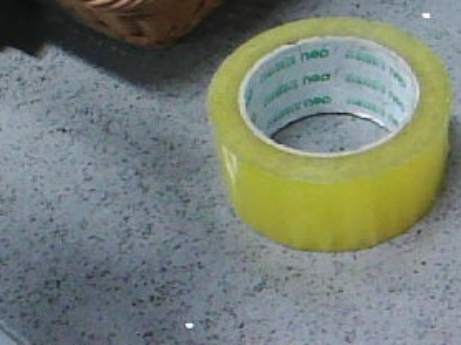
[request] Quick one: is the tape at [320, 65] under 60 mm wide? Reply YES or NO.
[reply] NO
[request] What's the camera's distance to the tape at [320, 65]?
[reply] 407 mm
